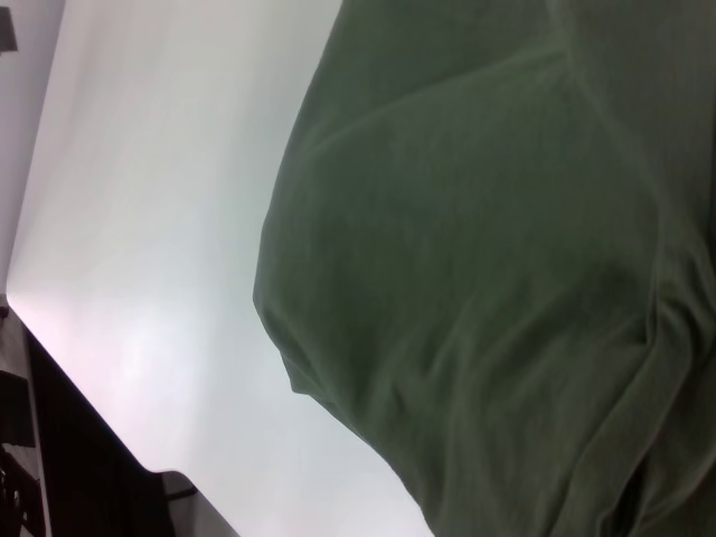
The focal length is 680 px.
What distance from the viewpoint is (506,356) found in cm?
27.2

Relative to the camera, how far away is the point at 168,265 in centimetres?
50.6

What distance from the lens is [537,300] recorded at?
266 mm

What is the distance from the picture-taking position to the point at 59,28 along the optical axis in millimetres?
739

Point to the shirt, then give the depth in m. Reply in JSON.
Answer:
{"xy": [503, 281], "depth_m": 0.279}

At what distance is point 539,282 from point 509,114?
0.245ft

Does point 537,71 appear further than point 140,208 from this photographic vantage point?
No

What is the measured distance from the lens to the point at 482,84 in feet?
0.997

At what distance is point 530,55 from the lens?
0.288m

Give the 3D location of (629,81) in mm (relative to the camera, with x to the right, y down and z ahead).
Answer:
(96, -69, 248)

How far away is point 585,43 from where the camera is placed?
26.4 centimetres

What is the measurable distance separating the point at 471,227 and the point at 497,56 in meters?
0.078

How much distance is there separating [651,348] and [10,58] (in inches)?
30.21

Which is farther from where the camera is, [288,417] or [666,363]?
[288,417]

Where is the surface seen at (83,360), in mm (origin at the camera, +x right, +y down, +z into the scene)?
(-244, 79, 592)

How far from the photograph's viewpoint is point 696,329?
22.6 centimetres

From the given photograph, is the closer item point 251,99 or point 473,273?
point 473,273

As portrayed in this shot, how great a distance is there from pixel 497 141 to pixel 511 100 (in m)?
0.018
